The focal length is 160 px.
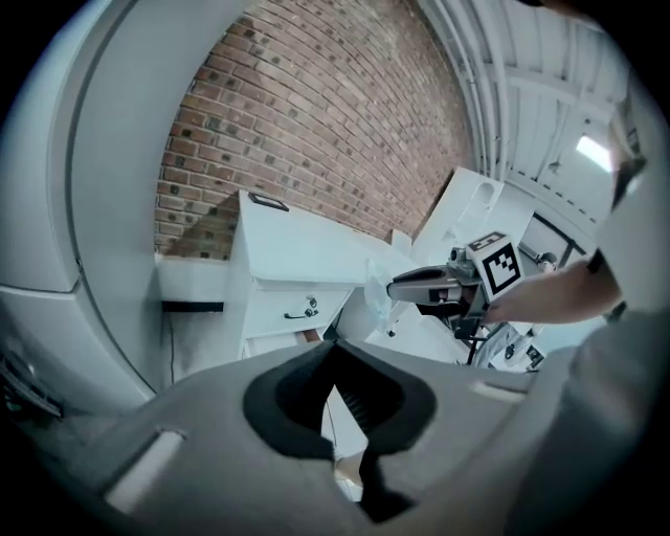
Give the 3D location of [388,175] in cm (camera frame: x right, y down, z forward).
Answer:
(39.5, -66.6, 103.7)

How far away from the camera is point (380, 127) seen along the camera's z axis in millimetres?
759

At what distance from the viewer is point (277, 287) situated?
1.144 ft

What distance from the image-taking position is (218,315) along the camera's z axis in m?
0.814

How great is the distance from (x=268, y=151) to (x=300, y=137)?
0.166 metres

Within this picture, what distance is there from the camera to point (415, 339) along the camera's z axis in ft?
5.727

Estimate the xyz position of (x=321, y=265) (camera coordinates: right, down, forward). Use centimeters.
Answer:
(-3.1, -0.1, 36.8)

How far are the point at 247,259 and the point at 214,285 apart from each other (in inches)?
28.84

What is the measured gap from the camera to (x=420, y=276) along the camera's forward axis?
23.6 cm

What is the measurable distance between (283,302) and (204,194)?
23.80 inches

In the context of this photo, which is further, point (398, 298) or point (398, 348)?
point (398, 348)

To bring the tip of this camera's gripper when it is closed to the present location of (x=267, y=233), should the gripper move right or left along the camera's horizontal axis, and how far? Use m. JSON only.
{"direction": "left", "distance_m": 0.172}

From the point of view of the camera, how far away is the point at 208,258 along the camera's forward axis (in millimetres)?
697

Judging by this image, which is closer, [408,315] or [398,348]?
[398,348]

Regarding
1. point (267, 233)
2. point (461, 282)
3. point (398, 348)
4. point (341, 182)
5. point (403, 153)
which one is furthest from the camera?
point (398, 348)

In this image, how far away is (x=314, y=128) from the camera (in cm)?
60.7

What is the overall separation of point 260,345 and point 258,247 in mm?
450

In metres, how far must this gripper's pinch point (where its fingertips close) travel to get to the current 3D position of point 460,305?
0.186

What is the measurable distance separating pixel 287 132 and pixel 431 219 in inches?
68.70

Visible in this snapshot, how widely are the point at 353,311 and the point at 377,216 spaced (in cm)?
78.1

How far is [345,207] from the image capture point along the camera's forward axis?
3.310ft

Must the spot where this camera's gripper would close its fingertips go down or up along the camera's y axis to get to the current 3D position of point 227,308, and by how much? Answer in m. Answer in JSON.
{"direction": "down", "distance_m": 0.149}

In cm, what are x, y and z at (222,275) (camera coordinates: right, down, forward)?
(-61.4, 5.6, 75.4)

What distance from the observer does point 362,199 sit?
3.424 ft

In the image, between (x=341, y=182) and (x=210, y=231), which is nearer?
(x=210, y=231)

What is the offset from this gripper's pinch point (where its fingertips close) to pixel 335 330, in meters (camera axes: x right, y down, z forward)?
(-0.005, 0.492, 1.161)

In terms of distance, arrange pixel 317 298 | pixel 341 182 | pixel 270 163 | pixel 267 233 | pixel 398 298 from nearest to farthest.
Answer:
pixel 398 298, pixel 267 233, pixel 317 298, pixel 270 163, pixel 341 182
